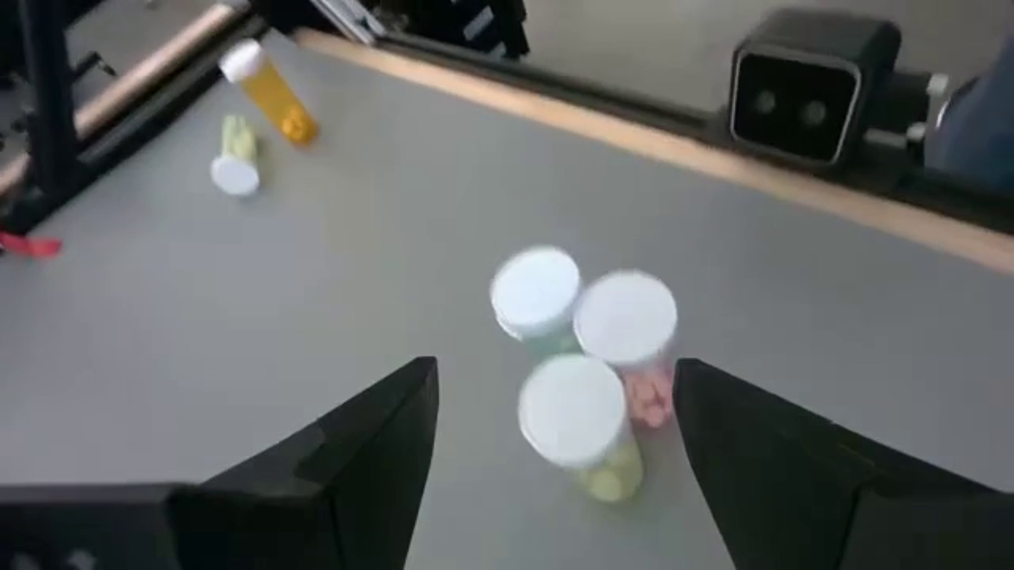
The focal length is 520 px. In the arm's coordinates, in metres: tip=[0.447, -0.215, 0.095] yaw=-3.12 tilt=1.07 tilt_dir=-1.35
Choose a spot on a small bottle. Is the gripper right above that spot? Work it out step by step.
Small bottle: pixel (572, 402)
Going straight down, the gripper lands at: (576, 409)
Gap right in the image ≈ -0.001 m
Gap up in the image ≈ 0.001 m
Image right, in the arm's axes = (cos(yaw), sin(yaw)) = (cos(-3.12), sin(-3.12)) = (-1.000, -0.022)
Image up, in the arm's axes = (-sin(yaw), cos(yaw)) = (0.022, -1.000)
Move = gap right × image right + gap up × image up = -0.001 × (-1.000, -0.022) + 0.001 × (0.022, -1.000) = (0.001, -0.001) m
Goal = tip + move = (0.447, -0.215) + (0.001, -0.001) = (0.448, -0.216) m
Distance to move = √(0.001² + (-0.001)²) = 0.001 m
Lined up (within 0.02 m)? 0.001 < 0.02, so yes
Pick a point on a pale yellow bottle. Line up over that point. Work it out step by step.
Pale yellow bottle: pixel (244, 64)
Going straight down, the gripper lands at: (576, 409)
Gap right in the image ≈ -0.171 m
Gap up in the image ≈ 0.232 m
Image right, in the arm's axes = (cos(yaw), sin(yaw)) = (cos(-3.12), sin(-3.12)) = (-1.000, -0.022)
Image up, in the arm's axes = (-sin(yaw), cos(yaw)) = (0.022, -1.000)
Move = gap right × image right + gap up × image up = -0.171 × (-1.000, -0.022) + 0.232 × (0.022, -1.000) = (0.176, -0.228) m
Goal = tip + move = (0.447, -0.215) + (0.176, -0.228) = (0.623, -0.443) m
Distance to move = √(0.176² + (-0.228)²) = 0.288 m
Lined up before moving (within 0.02 m)? 0.288 ≥ 0.02, so no
